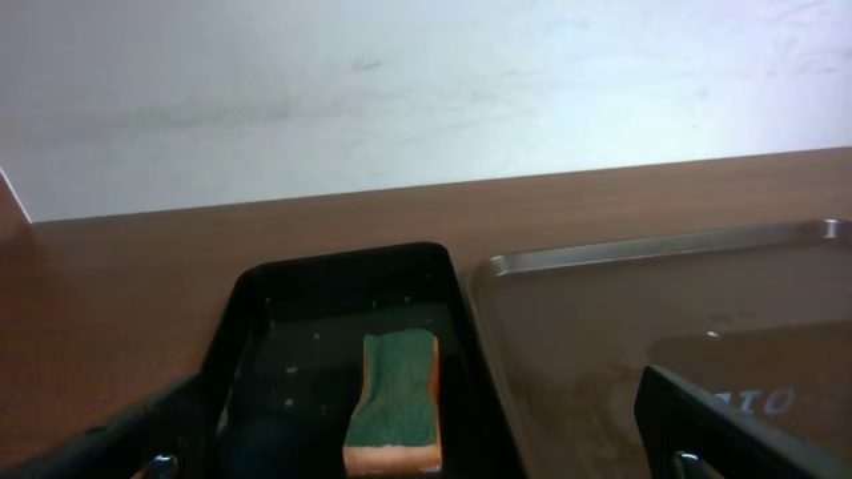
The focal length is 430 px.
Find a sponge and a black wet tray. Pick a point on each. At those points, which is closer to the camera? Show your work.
Sponge: pixel (392, 445), depth ≈ 23.8 cm
Black wet tray: pixel (309, 304), depth ≈ 39.5 cm
Compare the depths: 23.8 < 39.5
Answer: sponge
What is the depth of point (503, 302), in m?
0.381
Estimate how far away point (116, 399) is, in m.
0.320
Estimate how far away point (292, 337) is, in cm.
36.0
